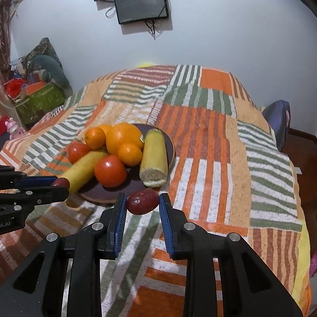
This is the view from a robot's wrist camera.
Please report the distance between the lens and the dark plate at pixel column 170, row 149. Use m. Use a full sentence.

The camera sees the dark plate at pixel column 170, row 149 at a depth of 0.255 m.

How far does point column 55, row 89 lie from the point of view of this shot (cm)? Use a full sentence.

Measured from the camera, point column 55, row 89 is 120.8 cm away.

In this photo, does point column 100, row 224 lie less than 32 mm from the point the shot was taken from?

No.

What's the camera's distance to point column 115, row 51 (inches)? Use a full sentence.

In this image, the depth of point column 115, row 51 is roughly 40.9 in.

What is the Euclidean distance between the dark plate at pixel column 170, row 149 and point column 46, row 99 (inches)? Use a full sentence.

The real-world distance between the dark plate at pixel column 170, row 149 and point column 46, row 99 is approximately 60.8 in.

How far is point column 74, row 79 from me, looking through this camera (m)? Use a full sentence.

Point column 74, row 79 lies at roughly 1.262 m from the camera.

